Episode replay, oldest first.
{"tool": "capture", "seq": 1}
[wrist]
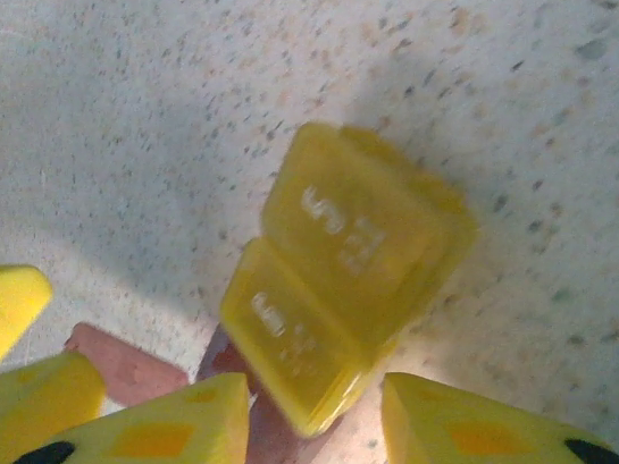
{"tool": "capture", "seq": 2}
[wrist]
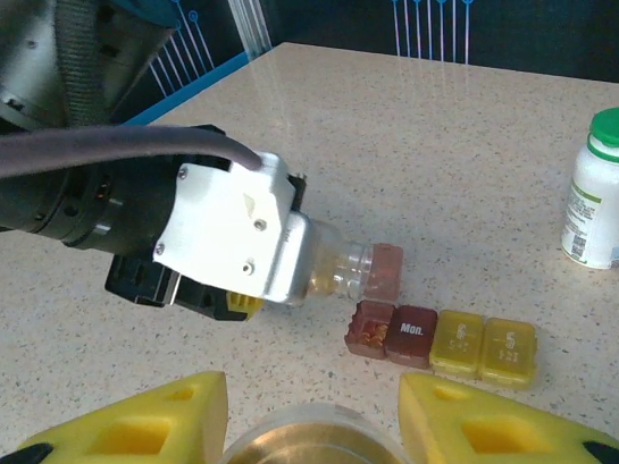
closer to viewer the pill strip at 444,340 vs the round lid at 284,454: the round lid
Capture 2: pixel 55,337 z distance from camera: 39.7 centimeters
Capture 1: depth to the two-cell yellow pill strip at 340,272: 8.6 centimeters
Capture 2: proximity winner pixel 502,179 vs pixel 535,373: pixel 535,373
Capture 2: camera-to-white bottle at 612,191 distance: 27.0 centimeters
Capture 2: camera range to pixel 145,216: 21.5 centimeters
